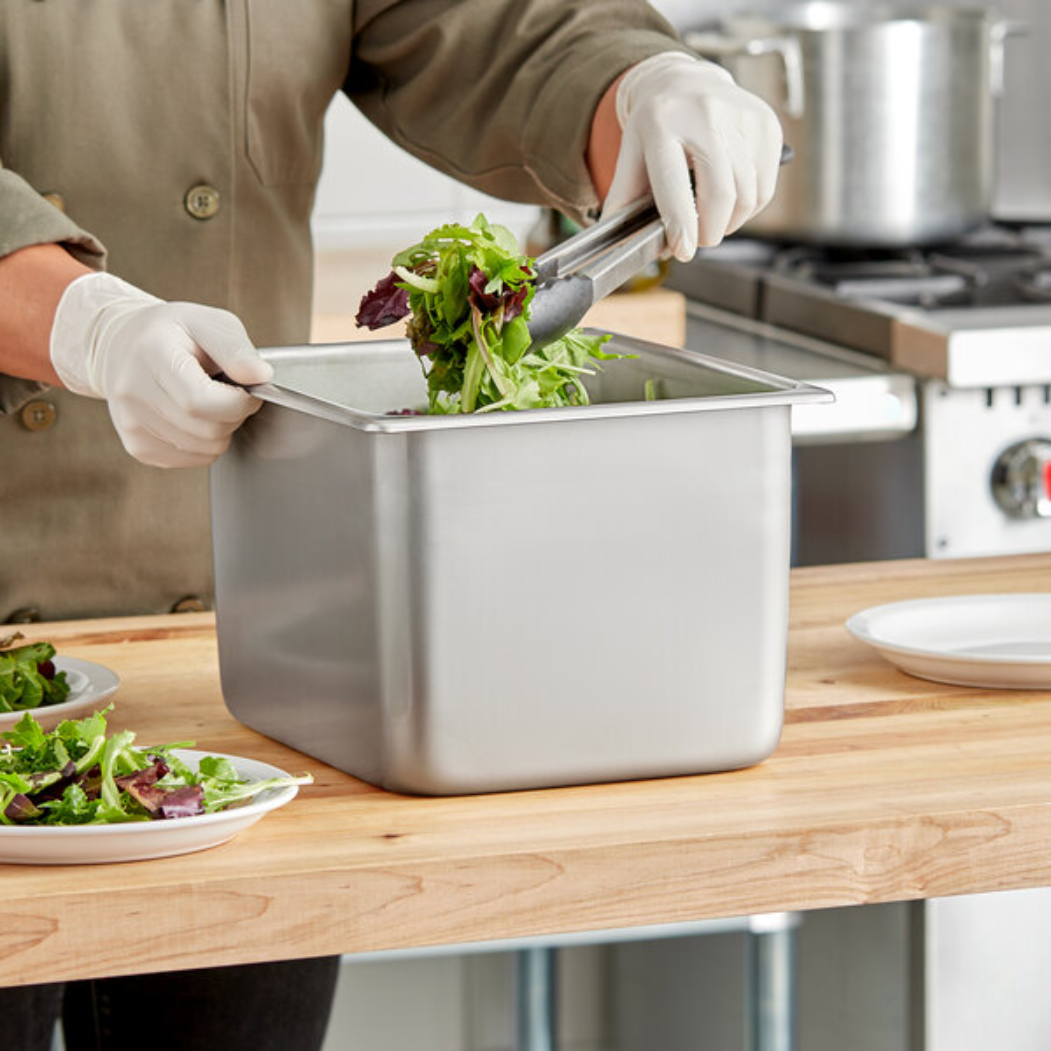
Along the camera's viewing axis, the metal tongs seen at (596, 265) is 6.5 feet out.
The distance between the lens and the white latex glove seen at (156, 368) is 6.1 feet.
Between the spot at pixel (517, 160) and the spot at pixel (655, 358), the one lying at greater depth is the spot at pixel (517, 160).
